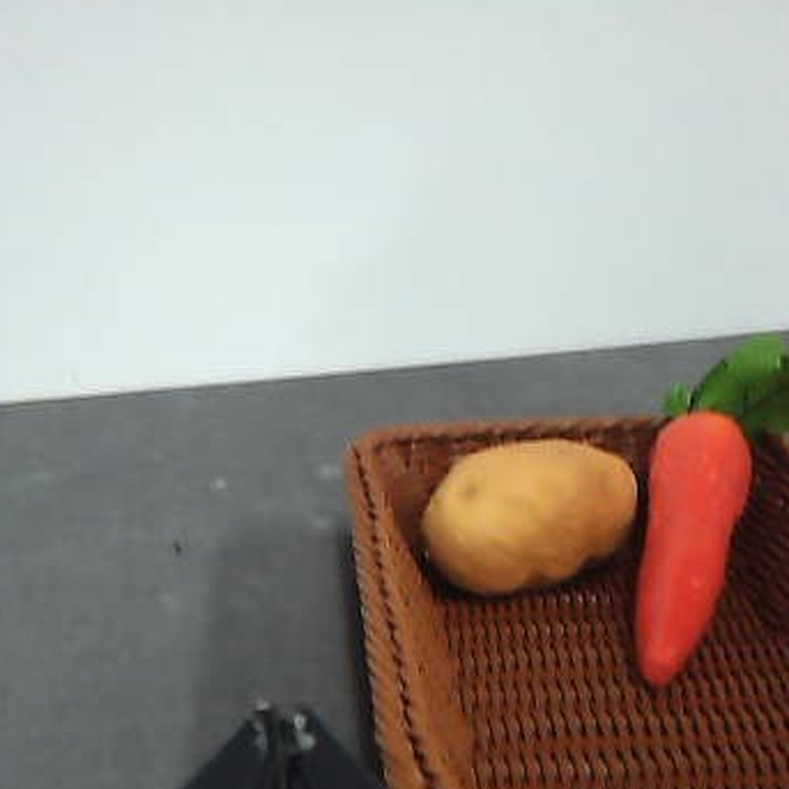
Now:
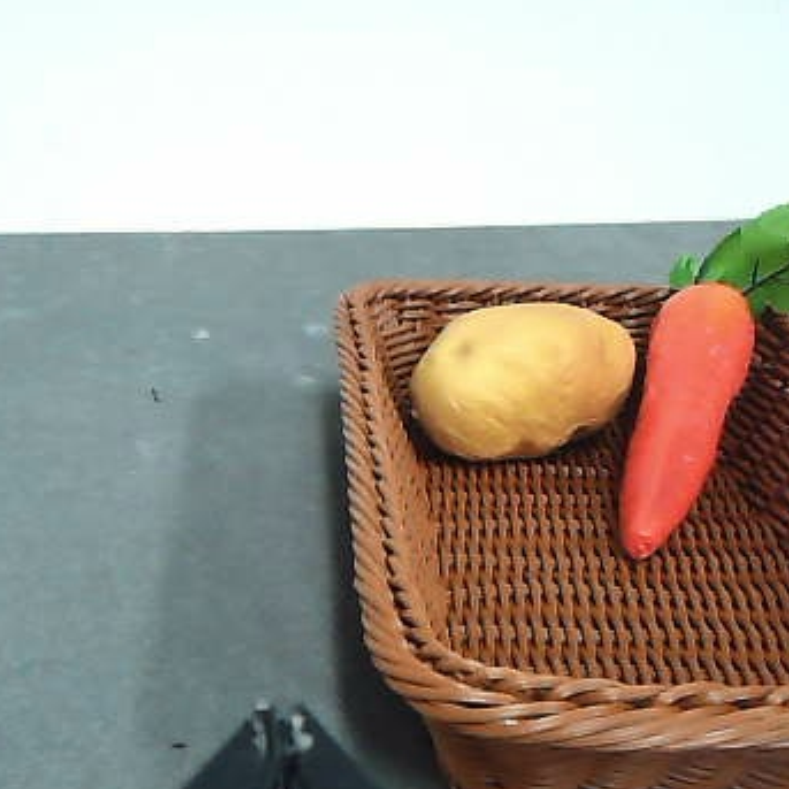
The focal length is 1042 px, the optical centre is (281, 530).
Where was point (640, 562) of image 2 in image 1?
[659, 689]
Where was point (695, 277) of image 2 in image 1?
[688, 406]
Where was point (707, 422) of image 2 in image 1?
[712, 547]
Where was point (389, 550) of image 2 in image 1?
[406, 701]
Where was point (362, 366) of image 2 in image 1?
[372, 515]
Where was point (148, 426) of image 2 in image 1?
[172, 580]
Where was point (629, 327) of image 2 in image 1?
[628, 456]
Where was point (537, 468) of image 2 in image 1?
[551, 598]
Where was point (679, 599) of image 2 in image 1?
[701, 724]
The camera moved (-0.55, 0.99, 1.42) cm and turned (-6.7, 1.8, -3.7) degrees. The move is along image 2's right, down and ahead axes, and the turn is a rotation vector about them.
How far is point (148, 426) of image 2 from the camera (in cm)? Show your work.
Same point in image 1: (172, 580)
Lens distortion: small
With the camera's turn undone = (172, 580) rotated by (6.7, -1.8, 3.7) degrees = (139, 450)
Shift in y = 450 − 426 = 24 px
Pixels from centre = 450 − 530 = -80 px
Depth = (focal length × move down − pixels from centre × move ahead) / shift = (1042 × 0.99 − (-80) × 1.42) / 24 = (1031.58 − (-113.6)) / 24 = 1145.18 / 24 = 47.7 cm
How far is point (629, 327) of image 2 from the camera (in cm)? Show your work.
Same point in image 1: (628, 456)
Lens distortion: small
With the camera's turn undone = (628, 456) rotated by (6.7, -1.8, 3.7) degrees = (605, 355)
Shift in y = 355 − 327 = 28 px
Pixels from centre = 355 − 530 = -175 px
Depth = (focal length × move down − pixels from centre × move ahead) / shift = (1042 × 0.99 − (-175) × 1.42) / 28 = (1031.58 − (-248.5)) / 28 = 1280.08 / 28 = 45.7 cm
